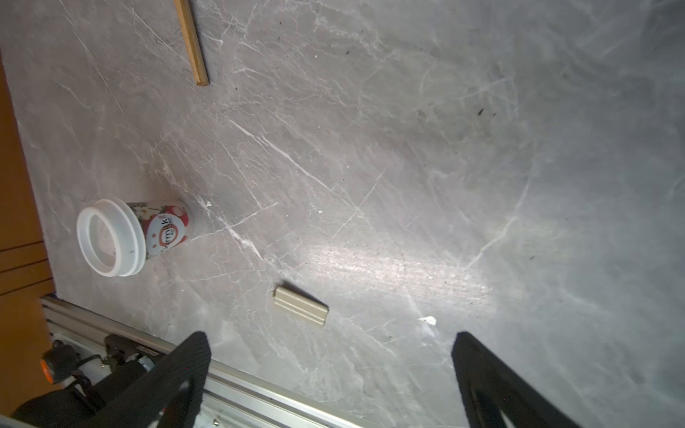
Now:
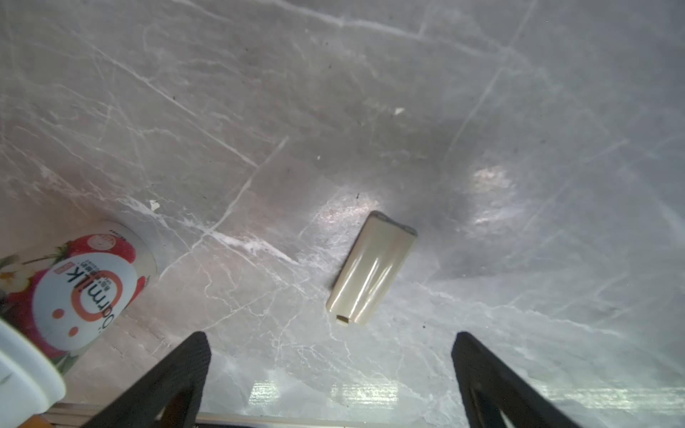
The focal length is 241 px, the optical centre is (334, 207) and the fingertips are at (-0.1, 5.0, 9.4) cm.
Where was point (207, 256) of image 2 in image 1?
[221, 238]
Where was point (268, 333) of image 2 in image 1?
[234, 295]
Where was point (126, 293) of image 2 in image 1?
[177, 239]
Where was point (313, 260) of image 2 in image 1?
[270, 260]
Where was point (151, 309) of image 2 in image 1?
[176, 256]
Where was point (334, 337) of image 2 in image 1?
[267, 310]
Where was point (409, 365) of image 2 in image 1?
[299, 342]
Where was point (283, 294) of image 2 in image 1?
[250, 273]
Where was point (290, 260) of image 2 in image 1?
[260, 257]
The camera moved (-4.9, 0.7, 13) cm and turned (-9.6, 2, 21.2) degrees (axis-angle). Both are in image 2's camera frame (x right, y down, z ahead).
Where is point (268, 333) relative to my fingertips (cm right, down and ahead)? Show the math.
Match in image 1: (234, 295)
Lens distortion: small
Without the rotation = (234, 295) rotated by (9.6, -2, -21.2) degrees = (260, 283)
Parallax in y = 283 - 333 = -50 px
Pixels from centre = 283 - 207 = 76 px
Depth = (focal length · move down - pixels from centre · move ahead) / parallax = (241 · 0.7 - 76 · 13) / (-50) = (168.7 - 988) / (-50) = -819.3 / (-50) = 16.4 cm
Right of the camera ≈ -4.5 cm
Down from the camera ≈ 8.0 cm
From the fingertips = (right, down, depth) - fingertips = (-4.5, 8.0, 16.4) - (-0.1, 5.0, 9.4) = (-4.4, 3.0, 7.0) cm
Between the fingers? no
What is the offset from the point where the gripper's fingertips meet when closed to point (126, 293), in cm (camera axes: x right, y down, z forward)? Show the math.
Match in image 1: (177, 239)
Lens distortion: small
Without the rotation = (177, 239) rotated by (9.6, -2, -21.2) degrees = (184, 255)
Parallax in x = 184 - 126 = 58 px
Pixels from centre = 184 - 334 = -150 px
Depth = (focal length · move right - pixels from centre · move ahead) / parallax = (241 · (-4.9) - (-150) · 13) / 58 = (-1180.9 - (-1950)) / 58 = 769.1 / 58 = 13.3 cm
Right of the camera ≈ -11.5 cm
Down from the camera ≈ 4.4 cm
From the fingertips = (right, down, depth) - fingertips = (-11.5, 4.4, 13.3) - (-0.1, 5.0, 9.4) = (-11.4, -0.6, 3.9) cm
Between the fingers? no
